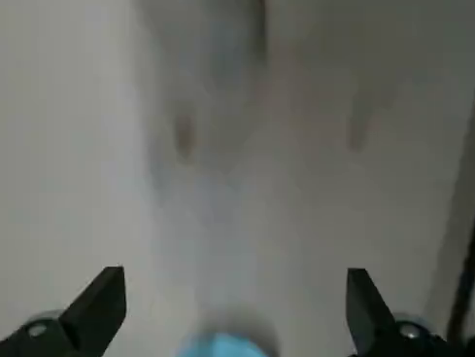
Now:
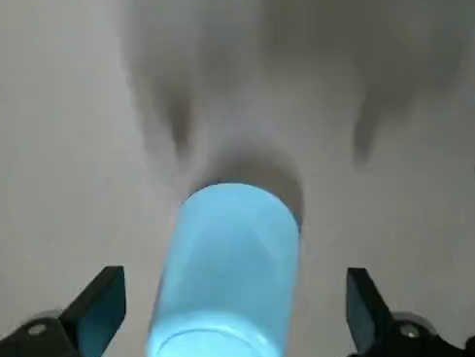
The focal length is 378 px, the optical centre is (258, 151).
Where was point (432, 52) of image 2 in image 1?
[384, 262]
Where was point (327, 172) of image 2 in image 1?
[307, 347]
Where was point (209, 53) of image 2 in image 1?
[214, 258]
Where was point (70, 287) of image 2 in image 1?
out of view
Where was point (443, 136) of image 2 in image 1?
hidden
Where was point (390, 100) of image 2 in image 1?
hidden
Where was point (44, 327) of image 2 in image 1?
on the gripper
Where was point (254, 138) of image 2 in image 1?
[248, 320]
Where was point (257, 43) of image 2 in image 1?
[252, 253]
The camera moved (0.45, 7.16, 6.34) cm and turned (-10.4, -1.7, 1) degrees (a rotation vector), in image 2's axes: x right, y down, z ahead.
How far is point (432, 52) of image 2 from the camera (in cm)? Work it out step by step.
Match in image 1: (384, 262)
Lens distortion: small
Corrected for the turn = (384, 262) rotated by (10.4, 1.7, -1) degrees = (393, 189)
Parallax in y = 189 - 52 = 137 px
Pixels from centre = 189 - 151 = 38 px
Depth = (focal length · move down - pixels from centre · move ahead) / parallax = (378 · 7.16 - 38 · 6.34) / 137 = (2706.48 - 240.92) / 137 = 2465.56 / 137 = 18.0 cm
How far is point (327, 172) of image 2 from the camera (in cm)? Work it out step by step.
Match in image 1: (307, 347)
Lens distortion: small
Corrected for the turn = (307, 347) rotated by (10.4, 1.7, -1) degrees = (317, 266)
Parallax in y = 266 - 172 = 94 px
Pixels from centre = 266 - 151 = 115 px
Depth = (focal length · move down - pixels from centre · move ahead) / parallax = (378 · 7.16 - 115 · 6.34) / 94 = (2706.48 - 729.1) / 94 = 1977.38 / 94 = 21.0 cm
